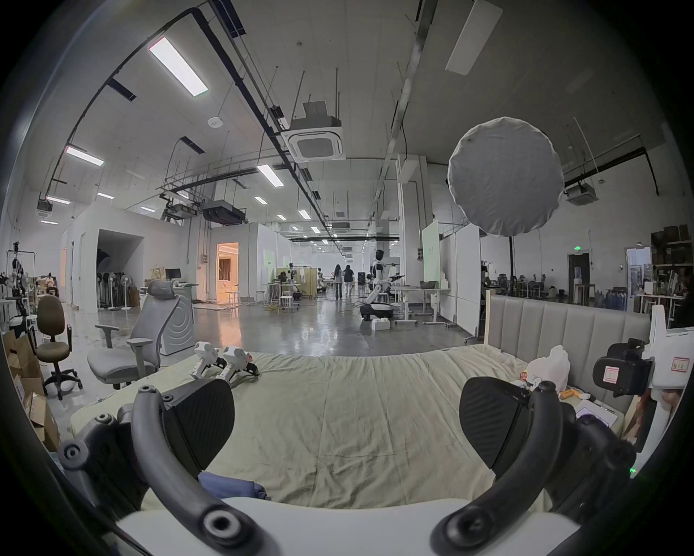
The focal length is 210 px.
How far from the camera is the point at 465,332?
306.2 centimetres

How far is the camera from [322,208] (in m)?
8.263

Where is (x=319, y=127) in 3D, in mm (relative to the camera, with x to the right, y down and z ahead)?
(-438, -2378, 2644)

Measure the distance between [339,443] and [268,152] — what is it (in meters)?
5.937

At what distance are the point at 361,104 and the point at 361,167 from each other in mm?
2834

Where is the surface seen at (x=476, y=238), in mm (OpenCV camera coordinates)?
(1875, -582, 2576)

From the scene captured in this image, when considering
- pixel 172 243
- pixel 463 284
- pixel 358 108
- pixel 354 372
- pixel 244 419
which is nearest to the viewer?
pixel 244 419

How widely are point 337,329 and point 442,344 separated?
1935 mm

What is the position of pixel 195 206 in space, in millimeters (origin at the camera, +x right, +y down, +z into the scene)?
(-5625, -2668, 5913)

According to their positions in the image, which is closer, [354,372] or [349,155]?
[354,372]

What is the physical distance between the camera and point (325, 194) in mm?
8205

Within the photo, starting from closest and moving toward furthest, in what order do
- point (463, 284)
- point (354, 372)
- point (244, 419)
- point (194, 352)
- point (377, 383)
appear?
point (244, 419) → point (377, 383) → point (354, 372) → point (194, 352) → point (463, 284)

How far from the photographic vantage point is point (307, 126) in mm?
2663

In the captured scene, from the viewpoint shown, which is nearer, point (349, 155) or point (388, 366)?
point (388, 366)

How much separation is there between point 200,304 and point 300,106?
675.7cm

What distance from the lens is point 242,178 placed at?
6.307 metres

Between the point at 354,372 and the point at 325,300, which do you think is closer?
the point at 354,372

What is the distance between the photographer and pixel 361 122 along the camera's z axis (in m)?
4.466

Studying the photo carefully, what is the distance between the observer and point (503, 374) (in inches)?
29.05

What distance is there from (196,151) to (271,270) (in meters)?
5.168

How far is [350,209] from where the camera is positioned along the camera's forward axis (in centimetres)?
814.7

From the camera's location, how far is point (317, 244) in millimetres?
7868

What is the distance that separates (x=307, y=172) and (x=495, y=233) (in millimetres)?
7401
